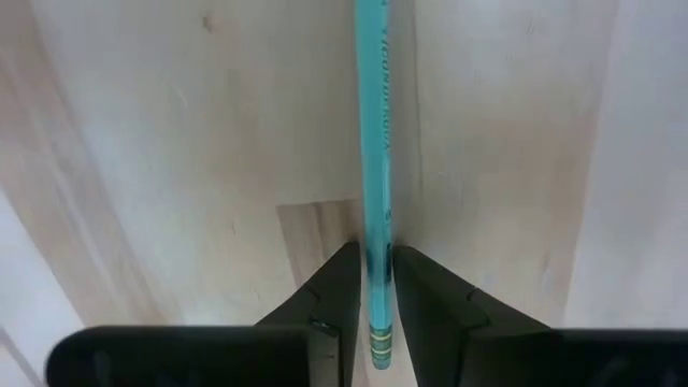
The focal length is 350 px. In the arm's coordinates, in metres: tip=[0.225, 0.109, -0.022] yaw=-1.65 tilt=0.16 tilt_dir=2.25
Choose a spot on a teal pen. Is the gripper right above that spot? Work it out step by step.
Teal pen: at (378, 162)
Going straight down, the gripper lands at: (378, 254)
Gap right in the picture ≈ -0.002 m
Gap up in the picture ≈ 0.033 m
Picture right, in the arm's axes = (cos(yaw), sin(yaw)) = (cos(-1.65), sin(-1.65)) = (-0.079, -0.997)
Picture up, in the arm's axes = (-sin(yaw), cos(yaw)) = (0.997, -0.079)
Move = gap right * picture right + gap up * picture up = -0.002 * (-0.079, -0.997) + 0.033 * (0.997, -0.079) = (0.033, -0.001) m
Target = tip + move = (0.225, 0.109) + (0.033, -0.001) = (0.258, 0.108) m
Length of the move = sqrt(0.033^2 + (-0.001)^2) = 0.033 m
Lined up (within 0.02 m)? 0.033 >= 0.02, so no
